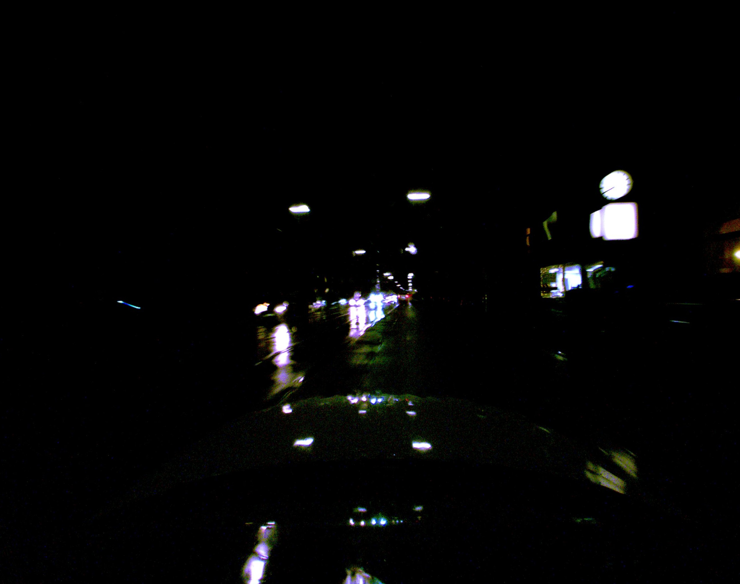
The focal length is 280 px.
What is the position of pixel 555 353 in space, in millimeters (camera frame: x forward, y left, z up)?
(7352, -4786, -1664)

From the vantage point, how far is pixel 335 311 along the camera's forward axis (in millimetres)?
41201

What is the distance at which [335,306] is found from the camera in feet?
127

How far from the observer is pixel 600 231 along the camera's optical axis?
8720 mm

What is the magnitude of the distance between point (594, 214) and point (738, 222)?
4.67 metres

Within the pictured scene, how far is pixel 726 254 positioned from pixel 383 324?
1307cm

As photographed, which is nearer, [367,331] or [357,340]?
[357,340]

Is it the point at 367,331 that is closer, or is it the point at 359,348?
the point at 359,348

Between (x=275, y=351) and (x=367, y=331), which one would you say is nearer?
(x=275, y=351)

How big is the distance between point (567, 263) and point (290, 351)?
19404 mm

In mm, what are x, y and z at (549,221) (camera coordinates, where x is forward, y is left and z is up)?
(21684, -13671, 5313)

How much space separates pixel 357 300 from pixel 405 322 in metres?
23.0

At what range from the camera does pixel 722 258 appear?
1074 cm

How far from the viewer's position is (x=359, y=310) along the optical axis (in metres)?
38.2

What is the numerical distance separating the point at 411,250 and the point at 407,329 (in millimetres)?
38239

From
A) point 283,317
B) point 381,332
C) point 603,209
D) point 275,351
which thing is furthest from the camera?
point 283,317

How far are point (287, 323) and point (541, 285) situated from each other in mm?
19769

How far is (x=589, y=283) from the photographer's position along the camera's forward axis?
1670 centimetres

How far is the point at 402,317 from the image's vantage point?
18590 millimetres

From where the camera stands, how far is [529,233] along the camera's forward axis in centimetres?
2578

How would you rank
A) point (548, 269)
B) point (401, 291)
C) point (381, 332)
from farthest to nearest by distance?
1. point (401, 291)
2. point (548, 269)
3. point (381, 332)

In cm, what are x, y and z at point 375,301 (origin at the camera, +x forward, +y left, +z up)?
(5569, -11, -220)

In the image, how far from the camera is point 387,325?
13.9m
